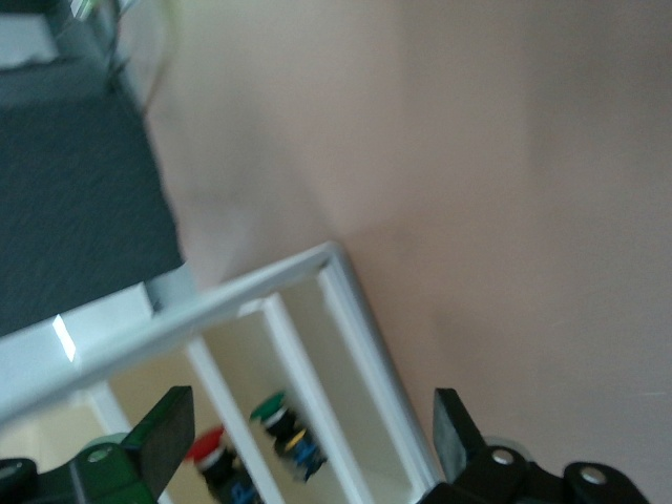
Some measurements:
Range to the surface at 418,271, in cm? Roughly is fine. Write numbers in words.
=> thirty-three centimetres
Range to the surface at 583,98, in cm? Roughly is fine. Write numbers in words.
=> twenty centimetres
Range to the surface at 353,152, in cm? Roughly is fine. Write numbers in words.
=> thirty-three centimetres
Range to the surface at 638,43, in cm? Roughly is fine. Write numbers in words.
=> eighteen centimetres
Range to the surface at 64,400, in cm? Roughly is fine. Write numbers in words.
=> twenty-four centimetres
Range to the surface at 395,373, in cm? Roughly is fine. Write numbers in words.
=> forty centimetres
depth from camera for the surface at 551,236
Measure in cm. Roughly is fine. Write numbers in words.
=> twenty-four centimetres
